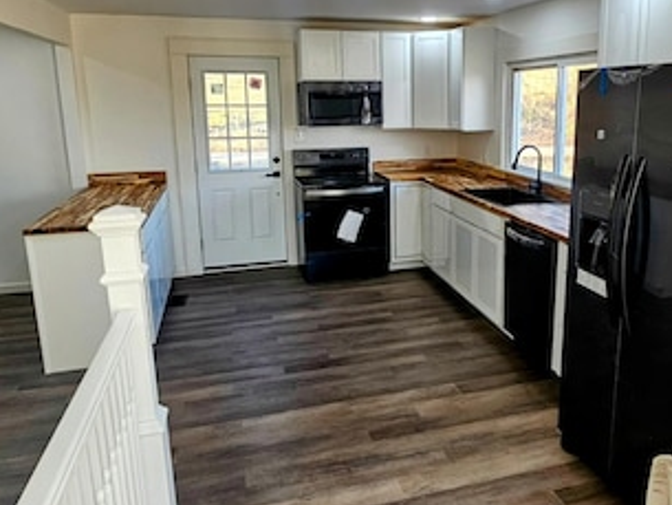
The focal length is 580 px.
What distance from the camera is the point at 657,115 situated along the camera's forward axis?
1850 mm

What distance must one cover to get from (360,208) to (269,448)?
2548 mm

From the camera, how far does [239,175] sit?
546 centimetres

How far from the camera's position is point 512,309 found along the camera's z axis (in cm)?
349

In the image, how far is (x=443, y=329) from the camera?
3995mm

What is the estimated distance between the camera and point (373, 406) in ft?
10.2

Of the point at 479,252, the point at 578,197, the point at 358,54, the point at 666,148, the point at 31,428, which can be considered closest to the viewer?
the point at 666,148

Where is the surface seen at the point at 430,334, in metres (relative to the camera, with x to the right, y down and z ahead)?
(0.68, 0.54, 3.94)

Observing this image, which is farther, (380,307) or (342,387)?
(380,307)

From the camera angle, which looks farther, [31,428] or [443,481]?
[31,428]

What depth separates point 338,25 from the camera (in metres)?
5.18

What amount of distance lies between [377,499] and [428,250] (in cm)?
290

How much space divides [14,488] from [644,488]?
104 inches

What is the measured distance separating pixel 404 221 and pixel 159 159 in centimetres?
221

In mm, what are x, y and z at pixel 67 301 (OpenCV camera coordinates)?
(-1551, 264, 3750)

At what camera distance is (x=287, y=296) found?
15.9ft

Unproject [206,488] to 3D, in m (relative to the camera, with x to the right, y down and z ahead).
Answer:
(-0.51, 0.98, 2.62)

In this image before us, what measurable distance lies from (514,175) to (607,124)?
2.48 meters

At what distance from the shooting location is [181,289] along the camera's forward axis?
5.17 metres

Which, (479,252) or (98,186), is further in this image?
(98,186)

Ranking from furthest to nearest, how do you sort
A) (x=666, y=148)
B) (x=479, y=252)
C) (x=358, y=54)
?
1. (x=358, y=54)
2. (x=479, y=252)
3. (x=666, y=148)

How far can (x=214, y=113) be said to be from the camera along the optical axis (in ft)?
17.3

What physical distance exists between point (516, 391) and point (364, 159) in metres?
2.94
